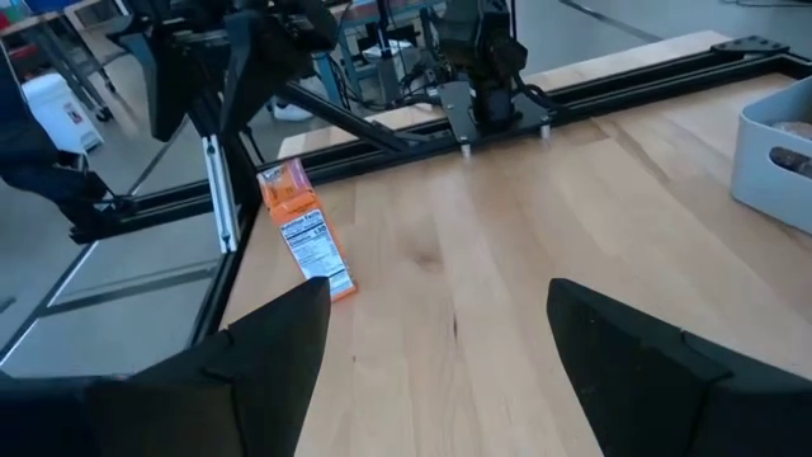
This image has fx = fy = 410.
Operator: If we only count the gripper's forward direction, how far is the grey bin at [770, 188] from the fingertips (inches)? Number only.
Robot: 9
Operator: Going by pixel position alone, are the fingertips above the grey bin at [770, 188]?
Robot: no
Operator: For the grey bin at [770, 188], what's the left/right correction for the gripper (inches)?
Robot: right by 12
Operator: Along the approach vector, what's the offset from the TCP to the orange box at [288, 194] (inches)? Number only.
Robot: 9
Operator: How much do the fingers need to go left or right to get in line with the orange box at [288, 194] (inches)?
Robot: left by 4
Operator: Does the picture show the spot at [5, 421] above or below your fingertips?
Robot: below
